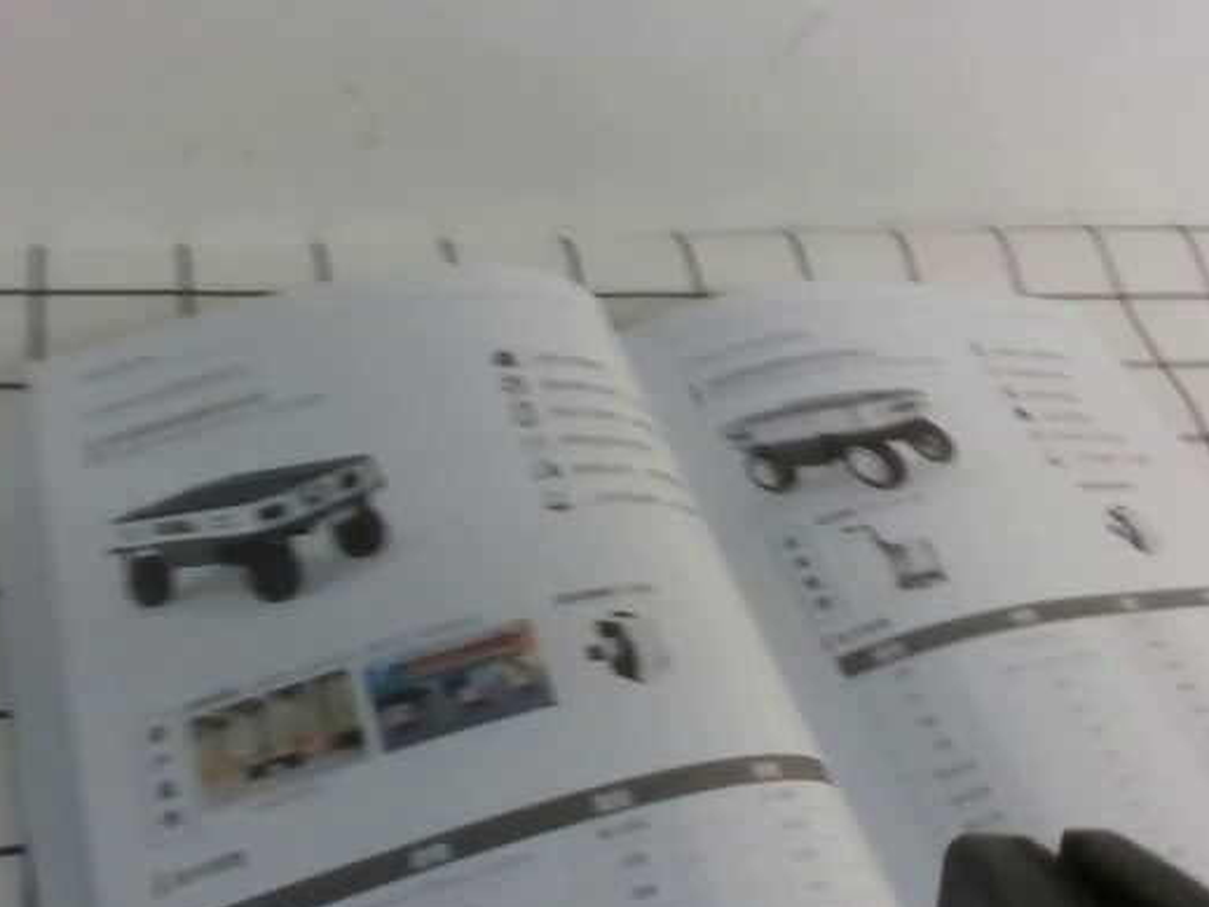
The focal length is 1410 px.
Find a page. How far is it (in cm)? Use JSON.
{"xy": [467, 821], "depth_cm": 32.9}
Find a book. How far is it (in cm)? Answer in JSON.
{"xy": [518, 685], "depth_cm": 35.1}
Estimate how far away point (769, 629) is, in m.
0.411
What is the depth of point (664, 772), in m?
0.351
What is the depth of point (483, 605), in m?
0.363
